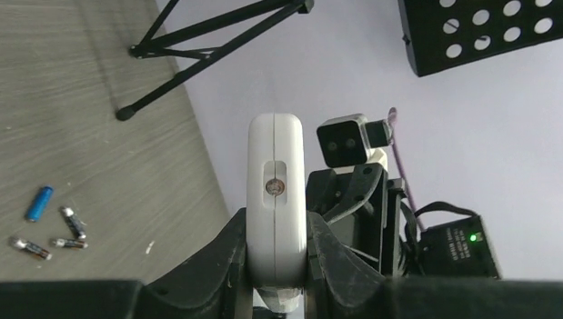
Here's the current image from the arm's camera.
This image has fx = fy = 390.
The camera depth at the remote seen at (276, 175) is 11.5 centimeters.
The camera depth at the spot at (242, 1) is 75.8 centimeters.
The camera depth at the spot at (145, 18) is 71.6 centimeters.
The camera depth at the spot at (115, 145) is 56.3 centimeters.
